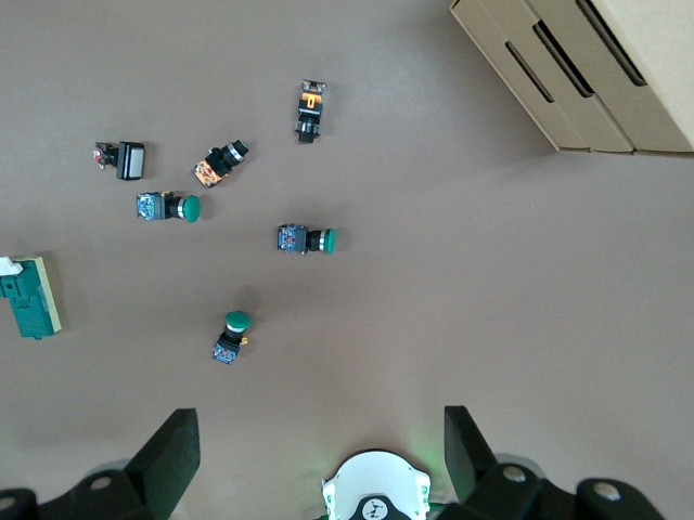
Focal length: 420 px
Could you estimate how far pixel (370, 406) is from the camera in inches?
approximately 27.5 inches

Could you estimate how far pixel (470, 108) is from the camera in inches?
approximately 22.2 inches

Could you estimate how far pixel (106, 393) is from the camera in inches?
approximately 27.4 inches

